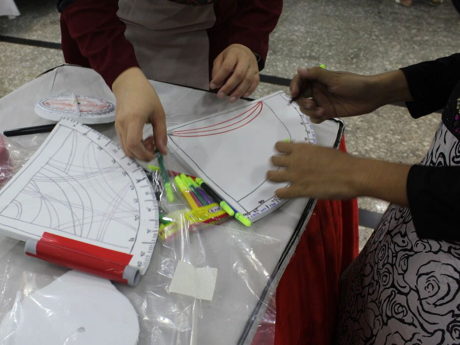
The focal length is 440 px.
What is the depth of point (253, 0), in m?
1.22
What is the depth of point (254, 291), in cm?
67.9
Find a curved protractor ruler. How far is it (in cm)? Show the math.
Location: (79, 201)
Endpoints: (9, 181), (157, 227)
Apparent span = √((157 - 9)² + (227 - 181)²) = 155 px
Physical span ≈ 27.6 cm
Depth = focal length · physical span / apparent span = 440 · 27.6 / 155 = 78.3 cm
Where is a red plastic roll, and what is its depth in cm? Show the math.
Location: (83, 257)
Endpoints: (27, 242), (139, 274)
Apparent span = √((139 - 27)² + (274 - 242)²) = 116 px
Physical span ≈ 18.2 cm
Depth = focal length · physical span / apparent span = 440 · 18.2 / 116 = 69.0 cm
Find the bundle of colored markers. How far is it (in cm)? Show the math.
Location: (196, 202)
Endpoints: (150, 167), (248, 225)
Apparent span = √((248 - 150)² + (225 - 167)²) = 114 px
Physical span ≈ 20.7 cm
Depth = focal length · physical span / apparent span = 440 · 20.7 / 114 = 79.9 cm
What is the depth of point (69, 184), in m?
0.81
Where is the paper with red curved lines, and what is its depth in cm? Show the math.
Location: (241, 150)
Endpoints: (193, 170), (308, 120)
Apparent span = √((308 - 193)² + (170 - 120)²) = 125 px
Physical span ≈ 26.3 cm
Depth = focal length · physical span / apparent span = 440 · 26.3 / 125 = 92.6 cm
